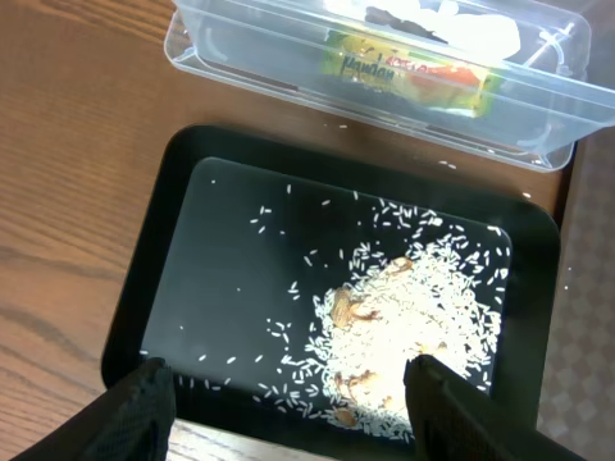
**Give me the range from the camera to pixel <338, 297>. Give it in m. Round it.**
Approximately 0.30 metres.

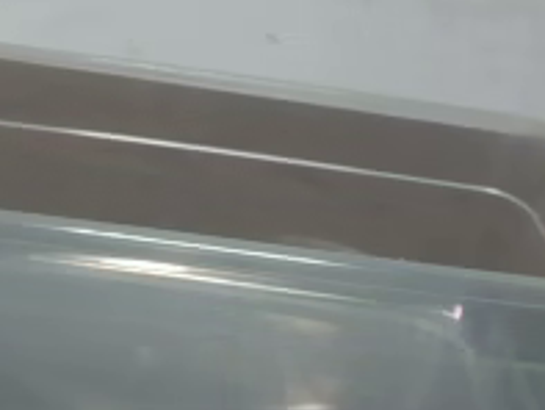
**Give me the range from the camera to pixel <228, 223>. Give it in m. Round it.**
Approximately 0.40 metres.

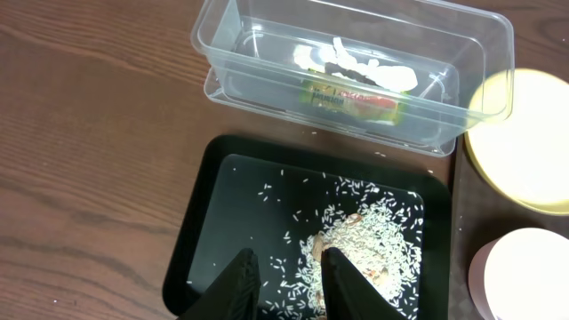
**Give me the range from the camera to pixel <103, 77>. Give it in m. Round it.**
Approximately 0.39 metres.

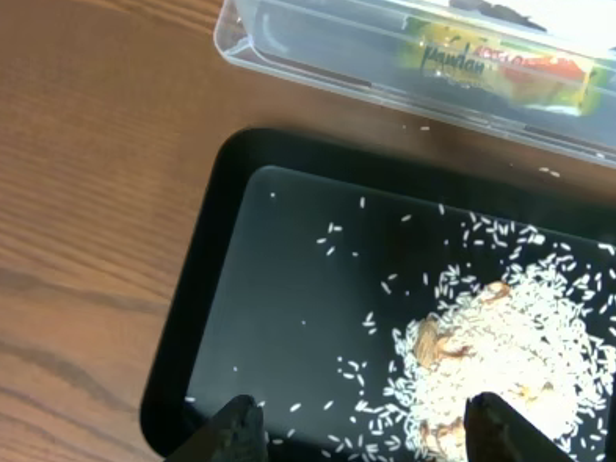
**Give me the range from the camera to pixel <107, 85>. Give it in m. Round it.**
Approximately 0.36 metres.

